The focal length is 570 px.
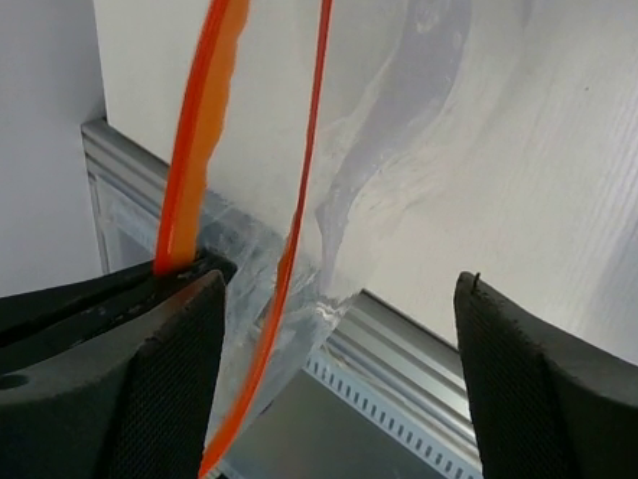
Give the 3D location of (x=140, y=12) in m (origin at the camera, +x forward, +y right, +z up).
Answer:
(0.548, -0.174, 0.224)

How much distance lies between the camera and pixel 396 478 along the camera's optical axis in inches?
23.59

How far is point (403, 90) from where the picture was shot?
38.6 cm

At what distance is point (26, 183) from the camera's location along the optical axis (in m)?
0.70

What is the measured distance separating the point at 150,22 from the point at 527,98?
1.242 feet

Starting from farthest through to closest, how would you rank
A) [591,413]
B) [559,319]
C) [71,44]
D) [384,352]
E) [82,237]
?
1. [82,237]
2. [71,44]
3. [384,352]
4. [559,319]
5. [591,413]

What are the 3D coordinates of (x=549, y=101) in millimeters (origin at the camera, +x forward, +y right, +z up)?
(325, 137, 83)

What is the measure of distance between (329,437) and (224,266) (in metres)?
0.51

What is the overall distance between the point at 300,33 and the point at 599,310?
289 mm

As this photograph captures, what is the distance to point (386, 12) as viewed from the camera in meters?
0.37

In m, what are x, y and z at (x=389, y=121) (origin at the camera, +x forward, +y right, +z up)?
(0.405, 0.051, 0.088)

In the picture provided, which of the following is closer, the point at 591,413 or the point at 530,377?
the point at 591,413

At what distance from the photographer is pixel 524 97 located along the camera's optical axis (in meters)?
0.33

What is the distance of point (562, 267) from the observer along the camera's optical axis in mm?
369

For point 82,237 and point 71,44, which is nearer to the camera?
point 71,44

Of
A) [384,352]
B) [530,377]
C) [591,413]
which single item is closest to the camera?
[591,413]

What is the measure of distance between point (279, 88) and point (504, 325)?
390 mm

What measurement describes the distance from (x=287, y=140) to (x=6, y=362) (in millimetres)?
364

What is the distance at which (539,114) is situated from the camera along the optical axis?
33.3cm

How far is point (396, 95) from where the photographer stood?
0.39 m

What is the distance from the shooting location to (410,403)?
1.747 feet

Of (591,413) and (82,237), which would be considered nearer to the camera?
(591,413)
